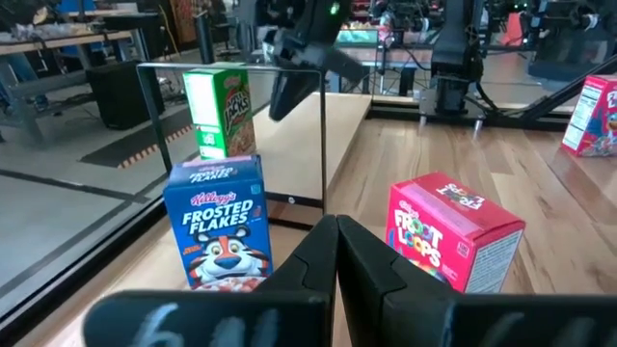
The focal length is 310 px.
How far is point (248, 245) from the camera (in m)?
0.254
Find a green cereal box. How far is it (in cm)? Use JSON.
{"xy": [221, 110], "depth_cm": 37.2}
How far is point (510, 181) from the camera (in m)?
0.443
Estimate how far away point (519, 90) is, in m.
2.893
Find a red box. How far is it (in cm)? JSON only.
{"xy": [453, 231], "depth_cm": 17.7}
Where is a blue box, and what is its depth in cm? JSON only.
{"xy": [221, 222], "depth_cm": 24.0}
